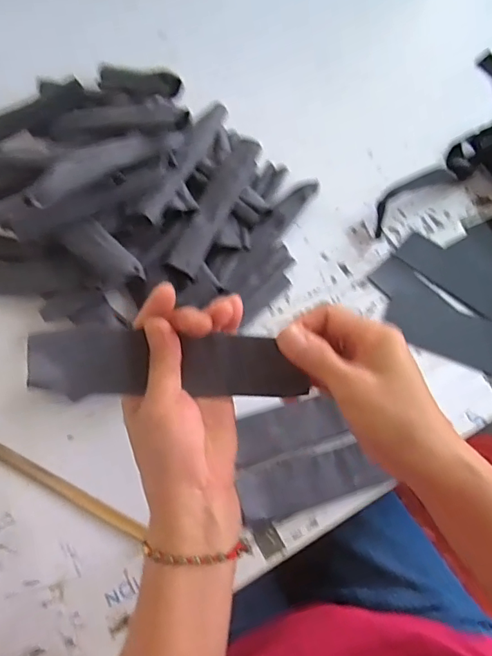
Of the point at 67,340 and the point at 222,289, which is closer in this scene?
the point at 67,340

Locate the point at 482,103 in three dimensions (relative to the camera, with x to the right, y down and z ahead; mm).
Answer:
(328, -311, 692)

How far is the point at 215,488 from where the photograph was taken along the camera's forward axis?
0.322m

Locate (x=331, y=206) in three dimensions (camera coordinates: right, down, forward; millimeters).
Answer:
(109, -153, 630)

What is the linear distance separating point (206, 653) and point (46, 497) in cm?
24.5

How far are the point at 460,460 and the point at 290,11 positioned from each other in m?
0.807

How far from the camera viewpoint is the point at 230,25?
34.23 inches

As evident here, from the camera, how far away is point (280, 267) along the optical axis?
557mm

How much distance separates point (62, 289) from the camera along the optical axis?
54.2cm

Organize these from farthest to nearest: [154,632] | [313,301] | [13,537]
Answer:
[313,301] > [13,537] > [154,632]

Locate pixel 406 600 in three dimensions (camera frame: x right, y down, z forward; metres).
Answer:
(0.156, 0.265, 0.485)

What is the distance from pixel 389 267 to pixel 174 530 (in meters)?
0.400

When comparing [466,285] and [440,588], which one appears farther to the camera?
[466,285]

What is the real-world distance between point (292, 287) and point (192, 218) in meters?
0.136

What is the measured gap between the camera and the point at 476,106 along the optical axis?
692mm

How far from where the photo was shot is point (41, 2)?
85.4cm

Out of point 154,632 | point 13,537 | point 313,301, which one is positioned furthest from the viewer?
point 313,301

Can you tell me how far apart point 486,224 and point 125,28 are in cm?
70.7

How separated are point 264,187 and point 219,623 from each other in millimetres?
461

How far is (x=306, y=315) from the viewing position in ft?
1.127

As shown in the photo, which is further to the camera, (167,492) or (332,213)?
(332,213)

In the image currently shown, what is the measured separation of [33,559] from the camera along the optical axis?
45.5 cm

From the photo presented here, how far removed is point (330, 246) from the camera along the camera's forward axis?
596 millimetres
